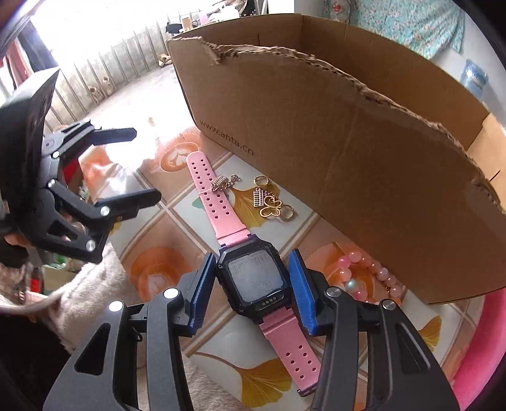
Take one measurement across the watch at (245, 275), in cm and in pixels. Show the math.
Physical size ≈ 4.0 cm
Endpoints: (222, 287), (280, 259)
Apparent size = sqrt((280 - 222)^2 + (287 - 259)^2) = 64 px
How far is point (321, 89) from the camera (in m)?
0.07
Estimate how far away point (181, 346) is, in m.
0.11
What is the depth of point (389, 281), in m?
0.12
